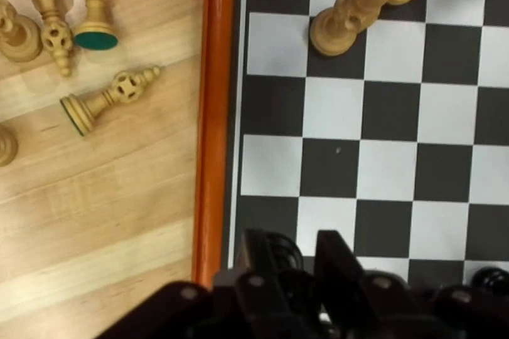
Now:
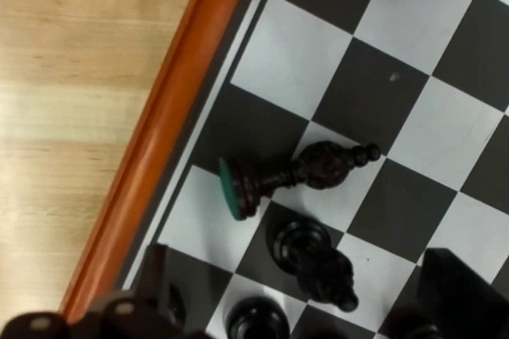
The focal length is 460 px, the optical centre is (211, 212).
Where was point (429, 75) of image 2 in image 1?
[359, 140]
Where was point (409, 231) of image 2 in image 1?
[394, 239]
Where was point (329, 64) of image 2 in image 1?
[295, 159]
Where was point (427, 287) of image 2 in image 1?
on the gripper
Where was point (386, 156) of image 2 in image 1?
[356, 198]
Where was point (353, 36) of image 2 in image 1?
[302, 138]
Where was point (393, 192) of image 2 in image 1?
[372, 218]
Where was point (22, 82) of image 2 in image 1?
[112, 245]
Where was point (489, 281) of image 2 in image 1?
[464, 249]
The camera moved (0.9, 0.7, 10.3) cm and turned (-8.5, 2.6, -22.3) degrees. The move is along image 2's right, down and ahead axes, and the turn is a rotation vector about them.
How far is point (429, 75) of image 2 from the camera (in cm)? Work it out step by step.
Same point in image 1: (359, 140)
Lens distortion: small
With the camera's turn undone = (359, 140) rotated by (8.5, -2.6, 22.3) degrees = (370, 131)
Shift in x = 370 - 429 = -59 px
Pixels from centre = 370 - 211 = 159 px
Depth = (focal length * move right - pixels from centre * move ahead) / shift = (460 * 0.9 - 159 * 10.3) / (-59) = (414 - 1637.7) / (-59) = -1223.7 / (-59) = 20.7 cm
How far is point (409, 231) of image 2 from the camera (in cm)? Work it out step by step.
Same point in image 1: (394, 239)
Lens distortion: small
With the camera's turn undone = (394, 239) rotated by (8.5, -2.6, 22.3) degrees = (359, 234)
Shift in x = 359 - 409 = -50 px
Pixels from centre = 359 - 211 = 148 px
Depth = (focal length * move right - pixels from centre * move ahead) / shift = (460 * 0.9 - 148 * 10.3) / (-50) = (414 - 1524.4) / (-50) = -1110.4 / (-50) = 22.2 cm
